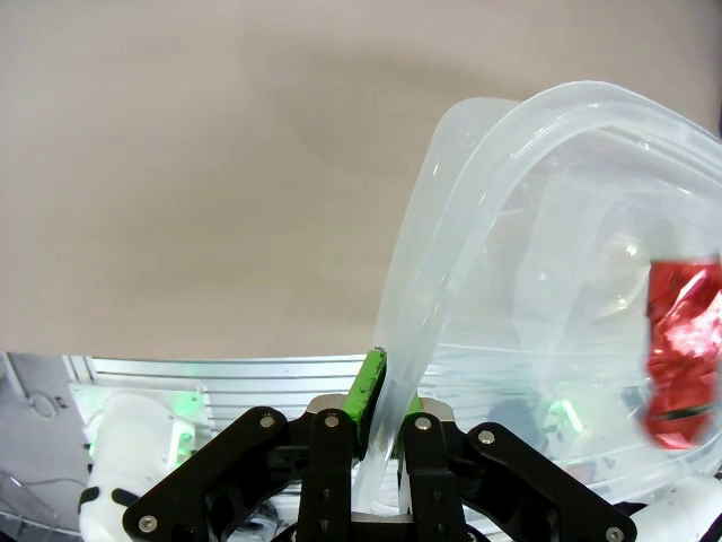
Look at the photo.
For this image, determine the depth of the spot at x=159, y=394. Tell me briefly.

56.7 centimeters or so.

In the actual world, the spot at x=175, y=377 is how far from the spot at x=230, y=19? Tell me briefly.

~50.2 centimeters

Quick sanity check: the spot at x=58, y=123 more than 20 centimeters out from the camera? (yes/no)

yes

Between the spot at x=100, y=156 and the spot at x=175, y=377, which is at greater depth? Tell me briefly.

My answer is the spot at x=175, y=377.

